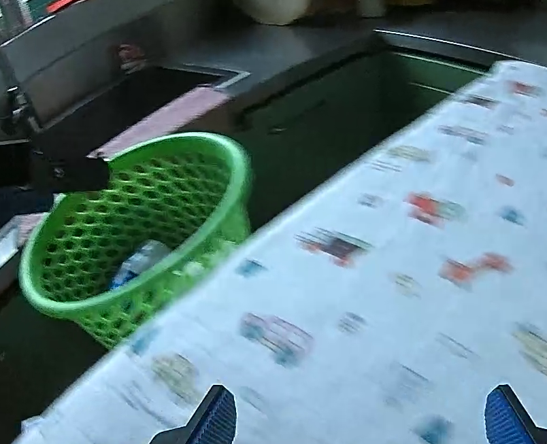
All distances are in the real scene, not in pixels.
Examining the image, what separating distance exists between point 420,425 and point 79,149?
90.8cm

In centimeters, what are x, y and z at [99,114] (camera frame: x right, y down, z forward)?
(-40.6, -25.4, 88.9)

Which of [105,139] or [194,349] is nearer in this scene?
[194,349]

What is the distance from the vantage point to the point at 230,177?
473 millimetres

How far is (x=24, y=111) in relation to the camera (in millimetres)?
767

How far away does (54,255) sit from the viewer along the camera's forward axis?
0.449 m

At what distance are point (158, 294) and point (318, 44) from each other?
61.5 cm

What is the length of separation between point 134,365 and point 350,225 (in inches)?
7.77

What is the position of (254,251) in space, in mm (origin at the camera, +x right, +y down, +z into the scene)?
(-16, 23, 335)

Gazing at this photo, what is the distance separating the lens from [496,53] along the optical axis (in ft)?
2.007

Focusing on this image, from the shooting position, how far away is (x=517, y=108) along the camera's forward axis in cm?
42.1

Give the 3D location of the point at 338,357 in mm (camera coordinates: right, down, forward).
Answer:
(38, 83, 244)

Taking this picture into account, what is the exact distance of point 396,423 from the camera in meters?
0.202

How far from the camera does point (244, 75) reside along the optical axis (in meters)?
0.704

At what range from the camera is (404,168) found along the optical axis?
14.62 inches

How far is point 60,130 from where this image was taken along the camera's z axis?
0.840 m

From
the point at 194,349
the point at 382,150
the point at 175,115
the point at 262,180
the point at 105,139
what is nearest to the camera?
the point at 194,349

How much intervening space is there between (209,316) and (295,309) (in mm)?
64

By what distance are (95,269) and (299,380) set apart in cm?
37.4

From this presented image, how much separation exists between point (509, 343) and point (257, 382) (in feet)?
0.522

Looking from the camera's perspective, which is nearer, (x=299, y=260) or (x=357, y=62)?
(x=299, y=260)

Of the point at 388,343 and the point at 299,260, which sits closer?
the point at 388,343

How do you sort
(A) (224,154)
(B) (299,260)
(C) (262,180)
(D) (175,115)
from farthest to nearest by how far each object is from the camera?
1. (C) (262,180)
2. (D) (175,115)
3. (A) (224,154)
4. (B) (299,260)
